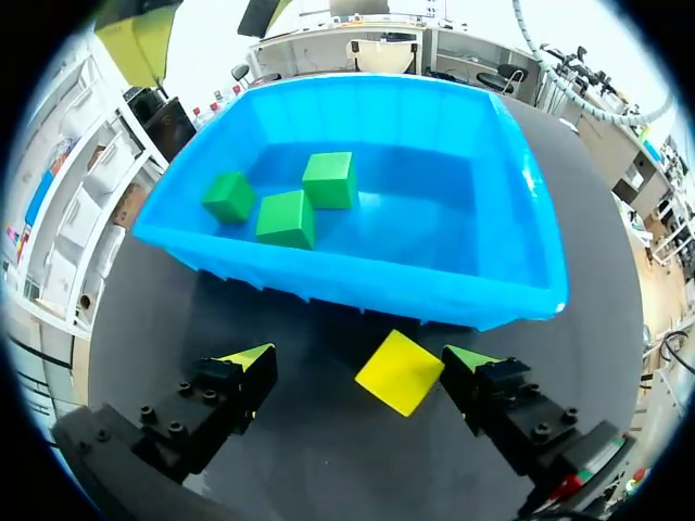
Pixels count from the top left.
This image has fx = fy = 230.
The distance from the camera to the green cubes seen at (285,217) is 0.126 m.
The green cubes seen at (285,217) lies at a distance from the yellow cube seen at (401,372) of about 0.103 m.
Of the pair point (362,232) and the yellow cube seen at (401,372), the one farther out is point (362,232).
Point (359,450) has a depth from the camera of 0.099 m.
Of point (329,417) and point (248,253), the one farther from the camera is point (329,417).
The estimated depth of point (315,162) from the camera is 0.143 m.
